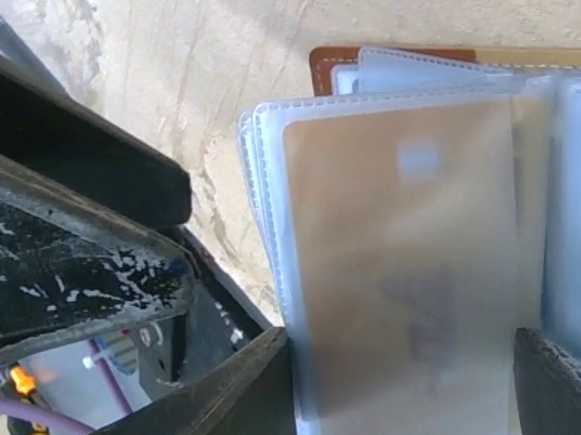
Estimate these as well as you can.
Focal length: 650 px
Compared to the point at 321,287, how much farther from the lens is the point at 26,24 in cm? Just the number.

28

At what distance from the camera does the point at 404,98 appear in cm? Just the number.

12

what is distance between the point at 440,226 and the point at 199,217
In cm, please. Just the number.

18

